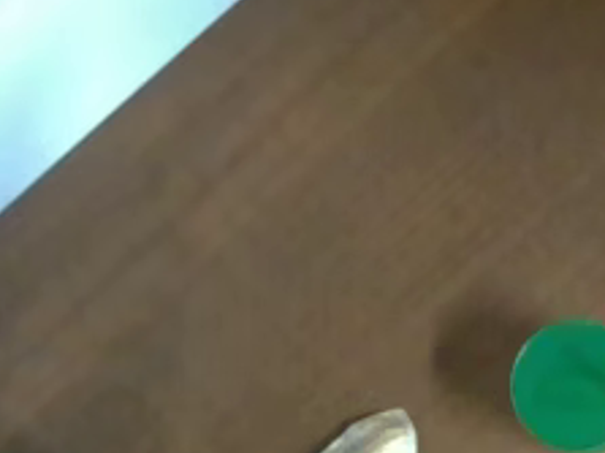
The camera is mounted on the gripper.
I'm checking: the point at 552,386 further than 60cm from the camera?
no
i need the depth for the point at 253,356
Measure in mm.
588mm
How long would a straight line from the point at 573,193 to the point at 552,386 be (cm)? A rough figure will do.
16cm
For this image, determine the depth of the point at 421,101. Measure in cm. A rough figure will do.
60cm
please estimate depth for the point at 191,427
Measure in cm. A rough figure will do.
59cm
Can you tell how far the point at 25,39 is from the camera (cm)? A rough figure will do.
62cm
